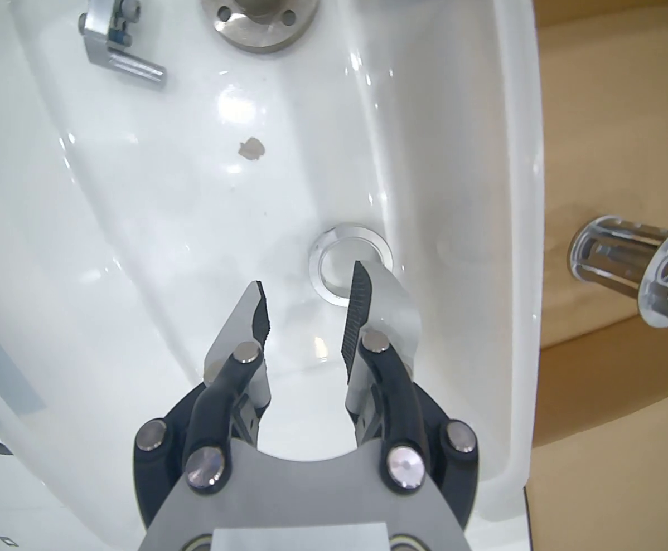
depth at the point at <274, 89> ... 14 cm.
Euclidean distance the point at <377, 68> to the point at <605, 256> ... 18 cm.
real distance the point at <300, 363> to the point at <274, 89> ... 18 cm.
